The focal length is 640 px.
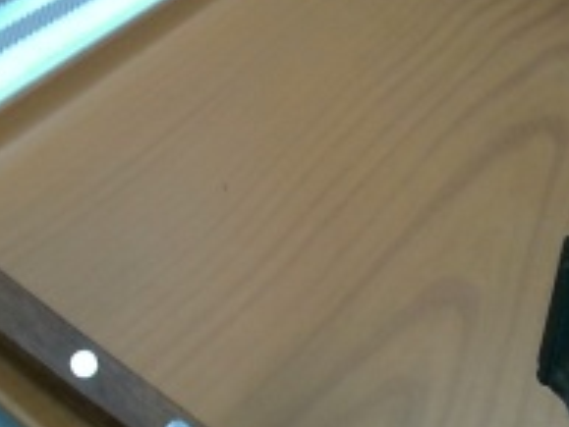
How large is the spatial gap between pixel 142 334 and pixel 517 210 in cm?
13.4

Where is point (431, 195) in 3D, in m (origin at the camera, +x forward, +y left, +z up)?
(0.224, -0.047, 0.006)

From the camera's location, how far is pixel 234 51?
0.819 feet

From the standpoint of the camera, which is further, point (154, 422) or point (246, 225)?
point (246, 225)

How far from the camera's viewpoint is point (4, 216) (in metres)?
0.176

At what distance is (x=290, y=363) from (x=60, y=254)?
0.070 m

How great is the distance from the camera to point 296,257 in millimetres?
194

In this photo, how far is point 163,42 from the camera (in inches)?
9.55

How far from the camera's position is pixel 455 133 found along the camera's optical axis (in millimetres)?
248

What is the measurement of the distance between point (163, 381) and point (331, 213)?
7.9cm

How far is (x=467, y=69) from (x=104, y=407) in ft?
0.672

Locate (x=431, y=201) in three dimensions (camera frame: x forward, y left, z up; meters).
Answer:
(0.222, -0.047, 0.004)

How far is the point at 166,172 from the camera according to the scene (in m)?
0.202

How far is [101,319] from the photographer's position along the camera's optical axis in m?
0.164

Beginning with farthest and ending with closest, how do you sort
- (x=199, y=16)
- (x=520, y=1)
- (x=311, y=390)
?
1. (x=520, y=1)
2. (x=199, y=16)
3. (x=311, y=390)

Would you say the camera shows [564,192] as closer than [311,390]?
No

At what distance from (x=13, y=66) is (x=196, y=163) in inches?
3.17

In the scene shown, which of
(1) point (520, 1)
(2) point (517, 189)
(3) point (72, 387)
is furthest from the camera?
(1) point (520, 1)

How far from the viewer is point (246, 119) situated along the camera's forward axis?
0.226m

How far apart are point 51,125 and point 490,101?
168 millimetres

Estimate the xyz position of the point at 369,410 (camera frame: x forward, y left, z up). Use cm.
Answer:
(16.9, -2.1, -5.0)

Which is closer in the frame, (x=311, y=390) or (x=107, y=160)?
(x=311, y=390)

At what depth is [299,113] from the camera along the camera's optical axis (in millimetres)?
235
